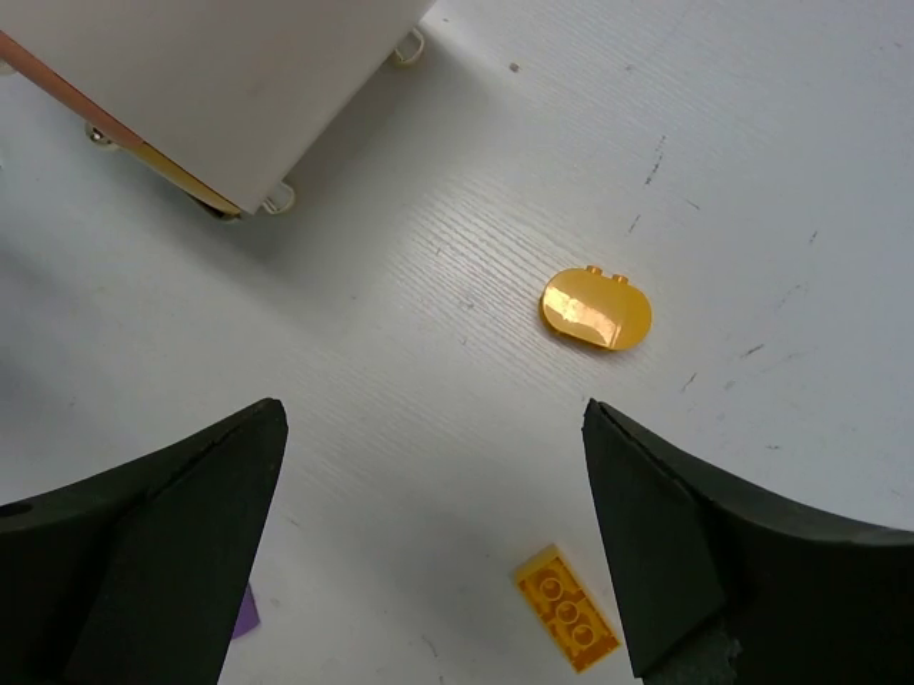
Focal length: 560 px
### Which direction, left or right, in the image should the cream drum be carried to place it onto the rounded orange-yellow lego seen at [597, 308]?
right

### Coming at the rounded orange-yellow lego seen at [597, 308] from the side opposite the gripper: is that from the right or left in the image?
right

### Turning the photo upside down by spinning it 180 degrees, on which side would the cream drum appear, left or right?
right

